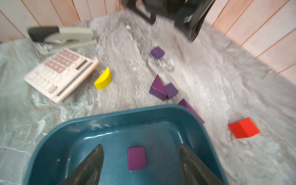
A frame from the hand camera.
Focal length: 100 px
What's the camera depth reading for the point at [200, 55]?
12.8in
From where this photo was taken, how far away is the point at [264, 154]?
8.1in
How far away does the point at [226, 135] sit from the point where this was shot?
8.6in
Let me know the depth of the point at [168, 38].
13.9in
